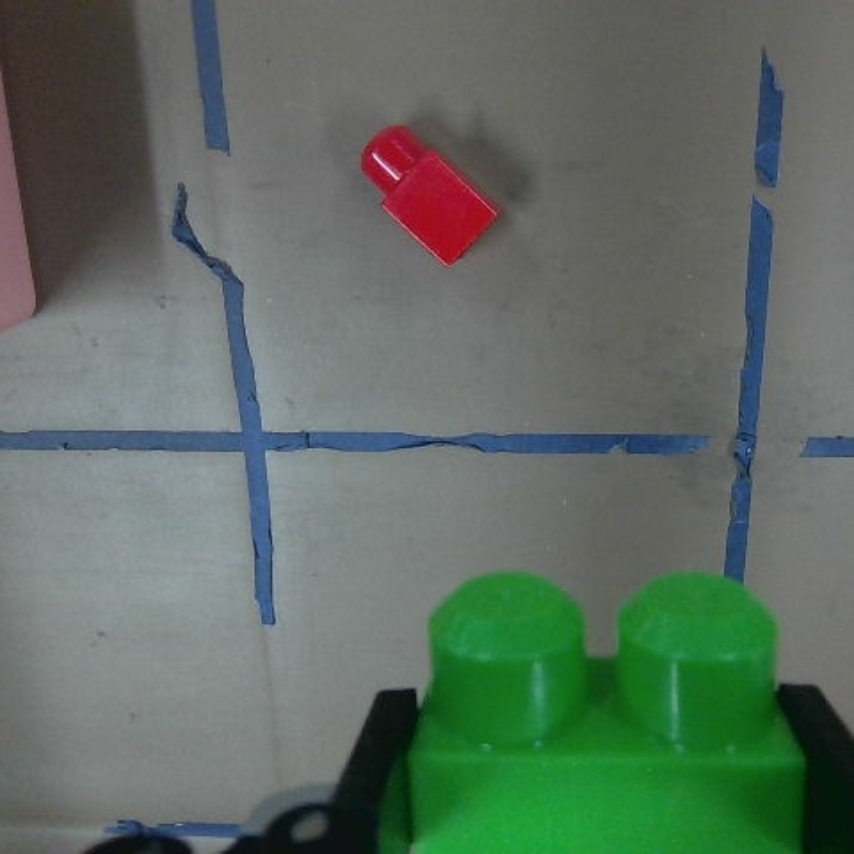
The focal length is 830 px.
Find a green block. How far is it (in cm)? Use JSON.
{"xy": [659, 748], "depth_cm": 12.8}
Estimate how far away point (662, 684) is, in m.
0.128
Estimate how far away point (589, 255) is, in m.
0.365
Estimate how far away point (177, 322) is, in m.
0.381
